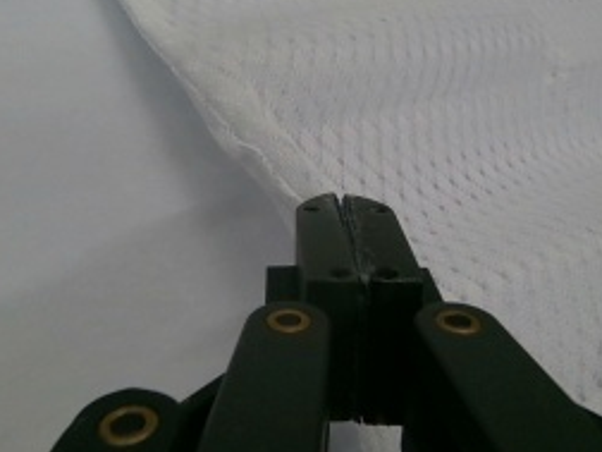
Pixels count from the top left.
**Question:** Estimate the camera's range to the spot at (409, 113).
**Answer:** Looks like 18.7 cm.

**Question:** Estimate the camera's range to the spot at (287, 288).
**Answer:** Looks like 9.4 cm.

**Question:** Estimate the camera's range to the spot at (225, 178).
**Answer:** Looks like 14.2 cm.

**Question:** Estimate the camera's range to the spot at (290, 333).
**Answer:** Looks like 7.4 cm.

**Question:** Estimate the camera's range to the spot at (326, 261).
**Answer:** Looks like 8.9 cm.

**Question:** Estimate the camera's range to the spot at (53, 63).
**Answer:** Looks like 14.5 cm.

